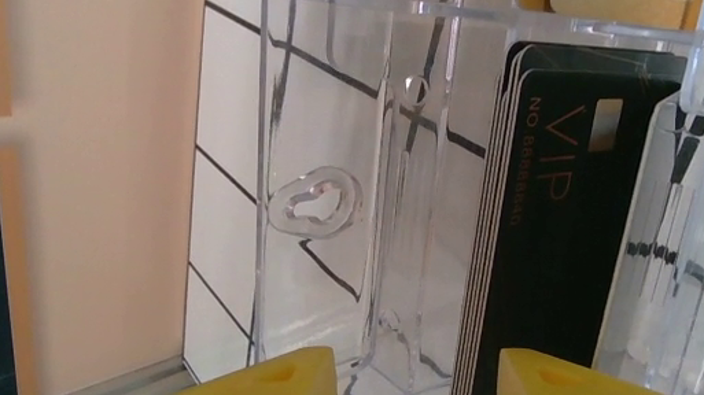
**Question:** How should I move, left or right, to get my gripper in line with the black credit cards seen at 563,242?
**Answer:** right

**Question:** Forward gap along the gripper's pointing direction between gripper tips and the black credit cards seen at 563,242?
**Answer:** around 2.7 centimeters

